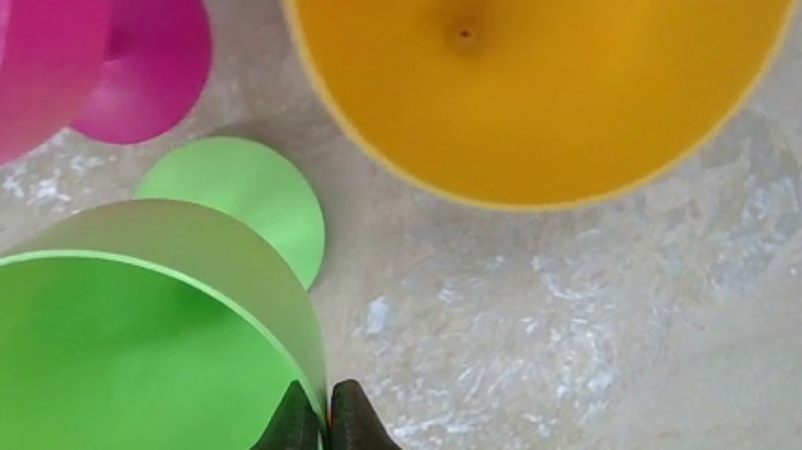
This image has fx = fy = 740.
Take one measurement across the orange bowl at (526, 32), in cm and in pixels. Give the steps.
Actual size ≈ 7.9 cm
Edge pixels: (294, 34), (782, 34)
Size in pixels = 782 - 294 = 488 px
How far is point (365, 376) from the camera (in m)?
0.312
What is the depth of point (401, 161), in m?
0.130
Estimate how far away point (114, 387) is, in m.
0.192
